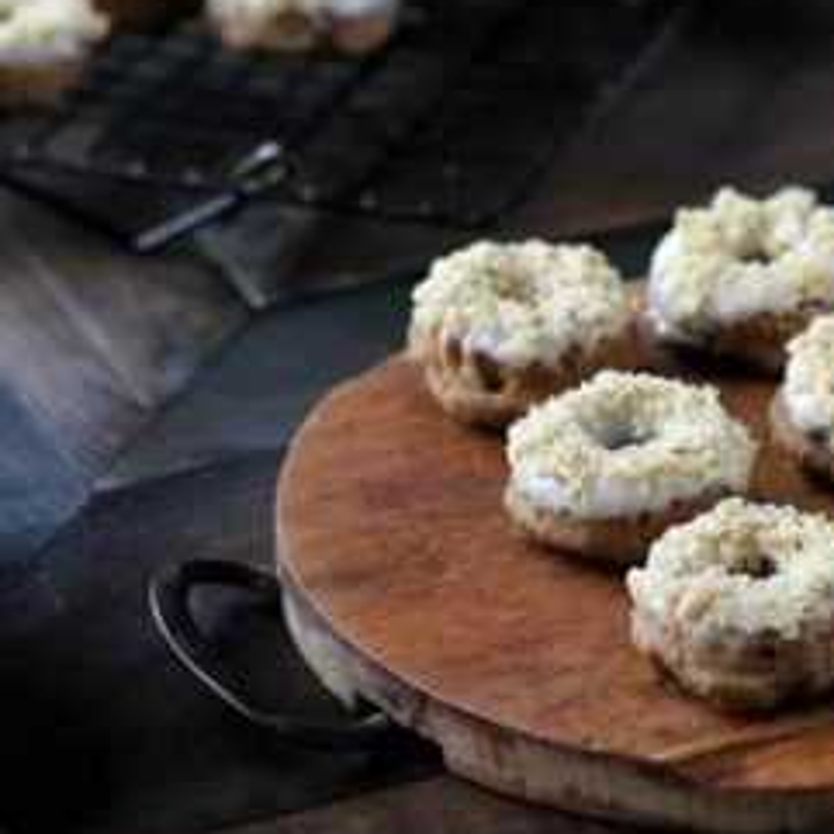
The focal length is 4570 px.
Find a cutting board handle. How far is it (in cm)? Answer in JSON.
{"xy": [209, 666], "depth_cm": 109.4}
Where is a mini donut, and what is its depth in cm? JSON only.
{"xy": [756, 603], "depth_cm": 105.3}
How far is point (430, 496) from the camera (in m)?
1.137
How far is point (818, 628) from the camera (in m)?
1.051
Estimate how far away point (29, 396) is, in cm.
122.2
